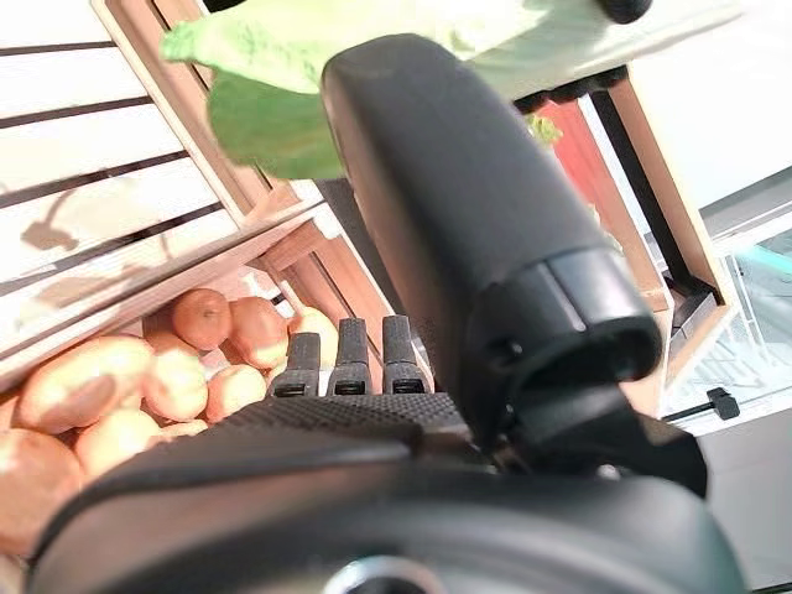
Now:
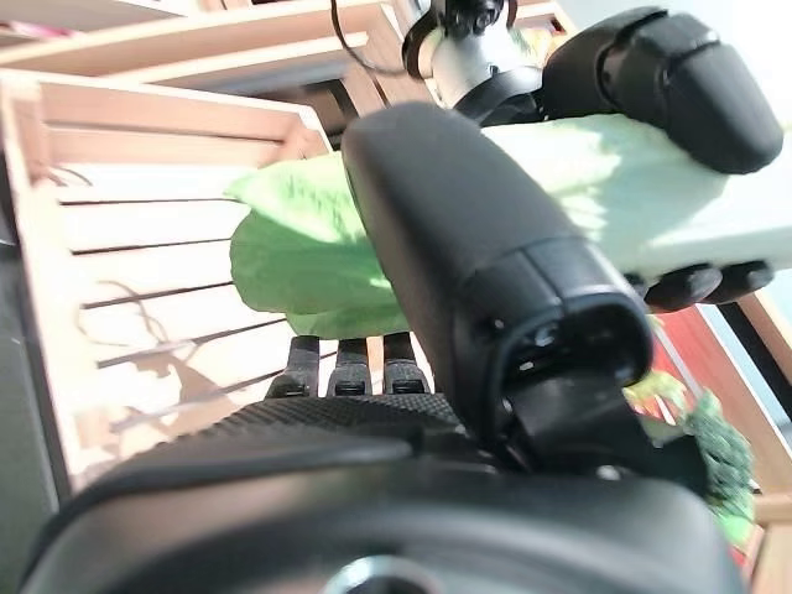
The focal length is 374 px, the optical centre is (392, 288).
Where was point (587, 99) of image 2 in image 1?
out of view
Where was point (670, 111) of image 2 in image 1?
out of view
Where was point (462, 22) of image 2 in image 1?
out of view
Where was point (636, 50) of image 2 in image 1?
out of view
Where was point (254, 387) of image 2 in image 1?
[105, 255]
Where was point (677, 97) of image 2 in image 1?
out of view
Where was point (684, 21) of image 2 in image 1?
out of view
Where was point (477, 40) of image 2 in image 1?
out of view
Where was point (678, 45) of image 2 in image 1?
out of view
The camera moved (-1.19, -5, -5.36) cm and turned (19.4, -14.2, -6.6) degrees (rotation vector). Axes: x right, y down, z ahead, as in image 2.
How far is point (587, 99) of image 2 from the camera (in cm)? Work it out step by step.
Same point in image 1: out of view, so can't triangulate
Estimated depth ≈ 17.0 cm
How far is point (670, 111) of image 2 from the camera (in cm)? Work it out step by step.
Same point in image 1: out of view, so can't triangulate
Estimated depth ≈ 12.7 cm
